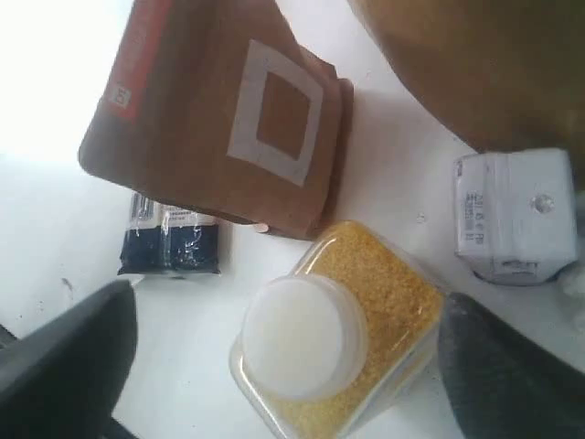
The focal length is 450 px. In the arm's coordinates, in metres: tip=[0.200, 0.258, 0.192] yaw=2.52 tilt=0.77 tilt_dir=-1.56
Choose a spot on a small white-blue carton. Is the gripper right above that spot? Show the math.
Small white-blue carton: pixel (512, 215)
Spot straight below the gripper: (323, 318)
Error right in the picture ≈ 0.052 m
Error up in the picture ≈ 0.039 m
Picture right, in the arm's axes = (cos(yaw), sin(yaw)) = (cos(2.52), sin(2.52)) = (-0.813, 0.582)
Picture up, in the arm's axes = (-sin(yaw), cos(yaw)) = (-0.582, -0.813)
Move = error right · picture right + error up · picture up = 0.052 · (-0.813, 0.582) + 0.039 · (-0.582, -0.813) = (-0.065, -0.001) m
Goal = tip + move = (0.200, 0.258) + (-0.065, -0.001) = (0.135, 0.257) m
Distance to move = √((-0.065)² + (-0.001)²) = 0.065 m
Lined up (within 0.02 m)? 0.065 ≥ 0.02, so no
